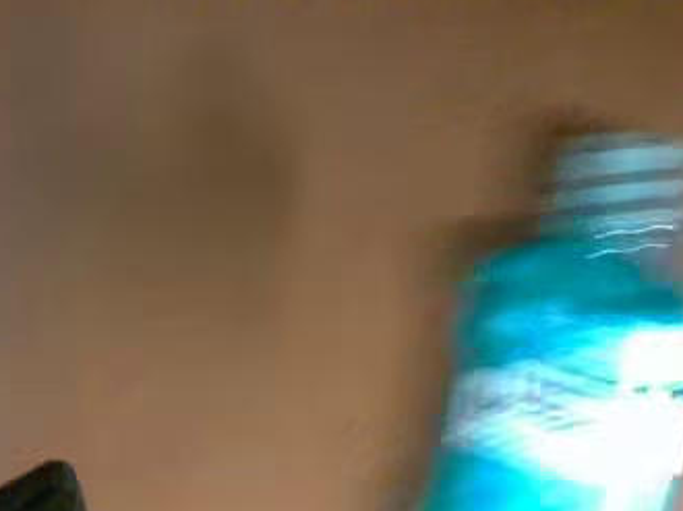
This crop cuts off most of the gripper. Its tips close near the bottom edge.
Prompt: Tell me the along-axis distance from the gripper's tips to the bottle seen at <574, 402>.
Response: 9.7 centimetres

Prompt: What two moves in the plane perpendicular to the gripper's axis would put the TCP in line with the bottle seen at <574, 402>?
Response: 5.2 centimetres right, 5.6 centimetres down

